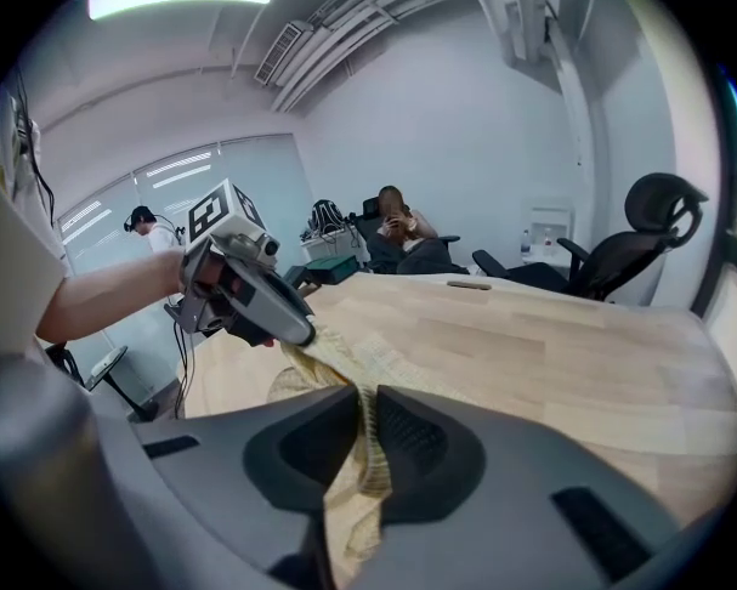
**i need the depth for pixel (521, 415)
In m, please. Round it.**
0.16 m

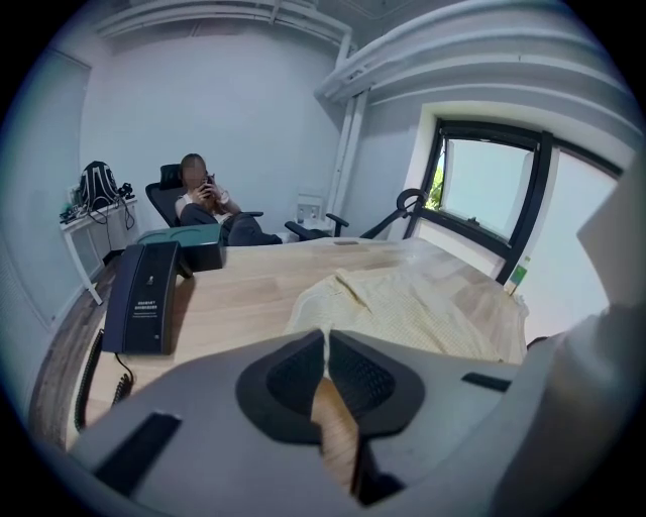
**i need the depth for pixel (273, 131)
In m, please. Round it.**
1.30 m

